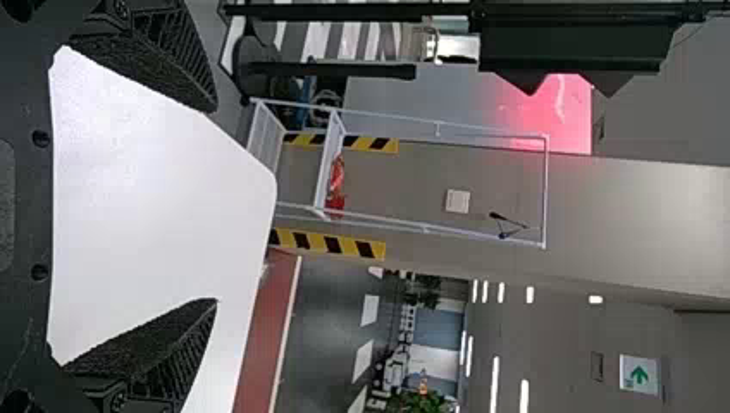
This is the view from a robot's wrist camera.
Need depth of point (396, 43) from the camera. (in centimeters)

Around 554.1 cm

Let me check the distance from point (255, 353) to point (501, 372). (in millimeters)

Around 6537 mm

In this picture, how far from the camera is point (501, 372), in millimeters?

Around 7454 mm

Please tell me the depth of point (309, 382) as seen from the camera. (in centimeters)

Around 381.1 cm

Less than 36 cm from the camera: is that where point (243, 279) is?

No

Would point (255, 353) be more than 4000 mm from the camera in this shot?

No

